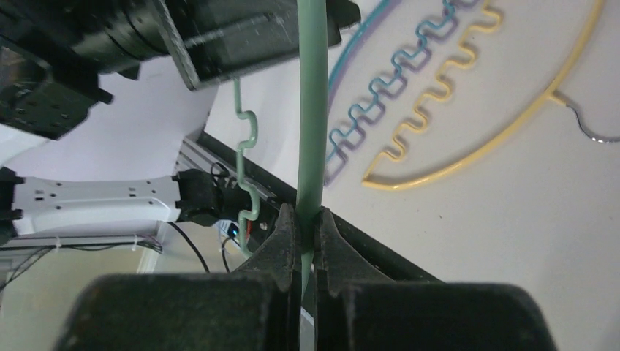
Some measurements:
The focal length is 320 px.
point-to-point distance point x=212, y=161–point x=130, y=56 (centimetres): 50.3
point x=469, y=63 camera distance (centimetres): 38.6
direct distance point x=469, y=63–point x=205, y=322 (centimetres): 43.6
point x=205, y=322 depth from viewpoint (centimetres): 3.1
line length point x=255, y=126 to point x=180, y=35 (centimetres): 45.7
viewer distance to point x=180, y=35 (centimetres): 16.1
